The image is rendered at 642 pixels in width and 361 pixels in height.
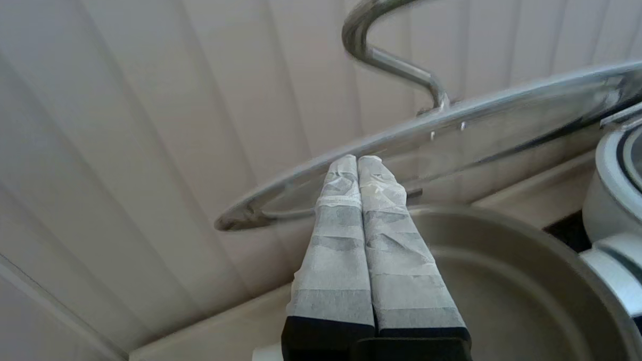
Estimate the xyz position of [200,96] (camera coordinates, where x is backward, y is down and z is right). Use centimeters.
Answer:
(-35.4, -8.5, -12.1)

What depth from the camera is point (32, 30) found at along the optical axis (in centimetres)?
28.3

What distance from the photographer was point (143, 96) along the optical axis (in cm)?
33.5

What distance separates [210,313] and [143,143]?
0.946 feet

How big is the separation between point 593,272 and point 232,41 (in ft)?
1.400

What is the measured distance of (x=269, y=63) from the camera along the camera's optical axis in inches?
14.10

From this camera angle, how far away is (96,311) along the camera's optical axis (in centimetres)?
45.1

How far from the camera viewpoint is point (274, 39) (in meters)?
0.348

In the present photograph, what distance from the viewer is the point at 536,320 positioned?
39.8 centimetres

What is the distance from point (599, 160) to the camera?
0.448 meters

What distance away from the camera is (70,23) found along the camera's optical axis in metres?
0.288

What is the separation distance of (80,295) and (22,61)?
28.3 centimetres

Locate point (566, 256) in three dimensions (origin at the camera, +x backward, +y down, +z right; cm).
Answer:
(-36.0, 8.1, 26.2)

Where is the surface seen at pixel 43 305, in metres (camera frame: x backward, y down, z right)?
(-0.411, 0.148, -0.327)

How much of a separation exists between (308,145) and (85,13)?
24.3cm

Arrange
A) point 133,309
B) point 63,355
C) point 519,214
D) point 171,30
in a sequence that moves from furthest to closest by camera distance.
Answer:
point 519,214 → point 133,309 → point 63,355 → point 171,30

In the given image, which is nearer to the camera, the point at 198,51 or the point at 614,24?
the point at 198,51

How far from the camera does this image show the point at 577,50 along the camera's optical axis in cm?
48.8

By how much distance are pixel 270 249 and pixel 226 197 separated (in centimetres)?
11.3

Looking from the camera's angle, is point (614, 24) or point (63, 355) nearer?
point (63, 355)

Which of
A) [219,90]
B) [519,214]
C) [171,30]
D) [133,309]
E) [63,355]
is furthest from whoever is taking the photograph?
[519,214]

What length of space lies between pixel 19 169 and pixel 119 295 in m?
0.199

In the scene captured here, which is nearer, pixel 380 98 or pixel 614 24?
pixel 380 98
